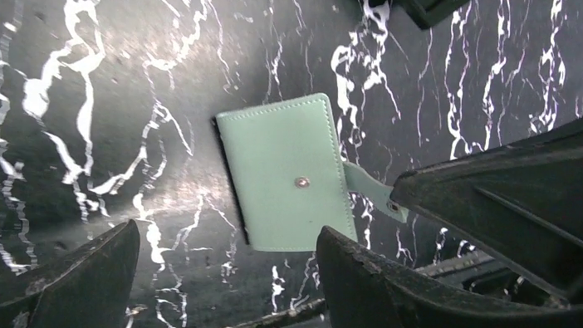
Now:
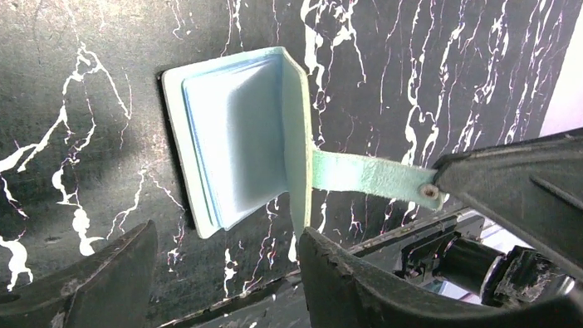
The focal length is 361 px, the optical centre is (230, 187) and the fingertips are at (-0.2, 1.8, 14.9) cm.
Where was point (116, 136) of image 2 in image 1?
[181, 168]
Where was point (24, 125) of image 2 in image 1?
[116, 161]
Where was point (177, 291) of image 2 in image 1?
[230, 300]
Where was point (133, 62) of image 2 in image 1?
[194, 113]
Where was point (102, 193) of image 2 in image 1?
[170, 213]
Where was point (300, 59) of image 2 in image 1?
[333, 102]
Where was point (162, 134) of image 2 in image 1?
[217, 166]
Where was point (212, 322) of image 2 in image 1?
out of view
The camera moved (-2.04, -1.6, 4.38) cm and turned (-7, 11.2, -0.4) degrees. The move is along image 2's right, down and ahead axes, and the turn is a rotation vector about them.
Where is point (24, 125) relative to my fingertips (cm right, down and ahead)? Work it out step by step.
In image 1: (116, 161)
Lens distortion: small
Without the rotation = (116, 161) rotated by (7, -11.2, 0.4) degrees = (30, 110)
Shift in y = 110 − 125 = -15 px
Pixels from centre = 110 − 187 = -77 px
Depth = (focal length × move down − pixels from centre × move ahead) ÷ shift = (361 × (-1.6) − (-77) × 4.38) ÷ (-15) = (-577.6 − (-337.26)) ÷ (-15) = -240.34 ÷ (-15) = 16.0 cm
Right of the camera = (x − centre x) × depth ÷ focal length = (24 − 230) × 16.0 ÷ 361 = -9.1 cm
Down from the camera = (y − centre y) × depth ÷ focal length = (125 − 187) × 16.0 ÷ 361 = -2.7 cm
From the fingertips = (right, down, depth) − fingertips = (-9.1, -2.7, 16.0) − (-0.2, 1.8, 14.9) = (-8.9, -4.5, 1.1) cm
Would the fingertips close on that exact spot? no
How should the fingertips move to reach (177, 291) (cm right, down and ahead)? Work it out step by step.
In image 1: (230, 300)
Lens distortion: small
Without the rotation = (230, 300) rotated by (7, -11.2, 0.4) degrees = (159, 254)
Shift in y = 254 − 291 = -37 px
Pixels from centre = 254 − 187 = 67 px
Depth = (focal length × move down − pixels from centre × move ahead) ÷ shift = (361 × (-1.6) − 67 × 4.38) ÷ (-37) = (-577.6 − 293.46) ÷ (-37) = -871.06 ÷ (-37) = 23.5 cm
Right of the camera = (x − centre x) × depth ÷ focal length = (177 − 230) × 23.5 ÷ 361 = -3.5 cm
Down from the camera = (y − centre y) × depth ÷ focal length = (291 − 187) × 23.5 ÷ 361 = 6.8 cm
From the fingertips = (right, down, depth) − fingertips = (-3.5, 6.8, 23.5) − (-0.2, 1.8, 14.9) = (-3.3, 5.0, 8.6) cm
Would the fingertips close on that exact spot? no
